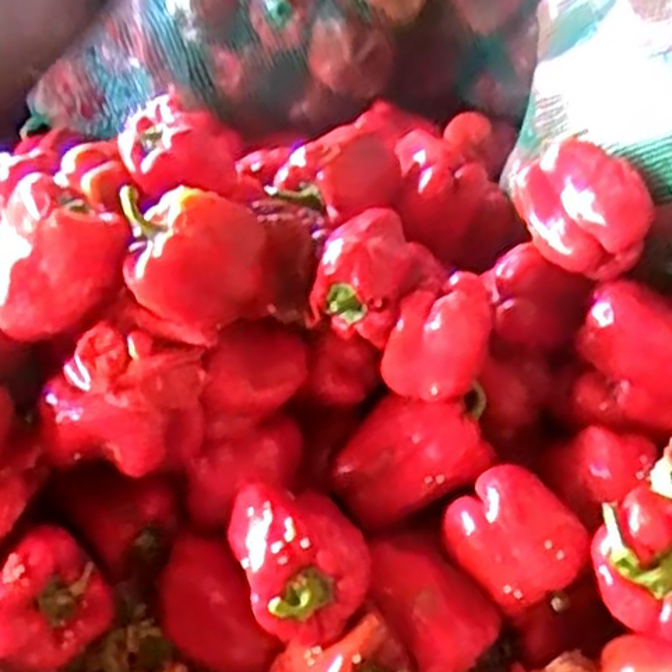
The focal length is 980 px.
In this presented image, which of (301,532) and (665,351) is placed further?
(665,351)

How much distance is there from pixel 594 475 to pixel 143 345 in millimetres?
354

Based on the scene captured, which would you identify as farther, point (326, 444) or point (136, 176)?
point (326, 444)

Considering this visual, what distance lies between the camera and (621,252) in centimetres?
73.9

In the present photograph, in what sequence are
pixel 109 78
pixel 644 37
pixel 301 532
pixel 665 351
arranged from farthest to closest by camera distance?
1. pixel 109 78
2. pixel 644 37
3. pixel 665 351
4. pixel 301 532

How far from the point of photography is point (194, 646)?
2.453 feet

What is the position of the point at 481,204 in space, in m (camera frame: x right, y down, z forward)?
(0.134, -0.121, 0.897)

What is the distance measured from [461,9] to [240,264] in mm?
585

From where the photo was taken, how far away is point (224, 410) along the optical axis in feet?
2.396

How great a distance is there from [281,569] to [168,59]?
27.69 inches

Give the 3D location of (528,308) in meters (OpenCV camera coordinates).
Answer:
(0.151, -0.022, 0.767)

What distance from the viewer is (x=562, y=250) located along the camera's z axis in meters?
0.744

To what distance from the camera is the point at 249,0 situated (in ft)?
3.578

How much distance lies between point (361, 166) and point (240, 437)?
284 mm

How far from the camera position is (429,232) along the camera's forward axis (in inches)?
34.87

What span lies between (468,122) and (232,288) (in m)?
0.536

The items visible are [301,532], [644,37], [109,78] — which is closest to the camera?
[301,532]

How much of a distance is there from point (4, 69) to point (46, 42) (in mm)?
186

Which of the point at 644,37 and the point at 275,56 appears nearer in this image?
the point at 644,37

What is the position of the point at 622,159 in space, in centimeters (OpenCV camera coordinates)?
(22.0, -13.5, 74.8)

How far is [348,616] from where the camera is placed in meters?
0.670

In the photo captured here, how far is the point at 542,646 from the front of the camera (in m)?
0.727

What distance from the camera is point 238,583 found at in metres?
0.737
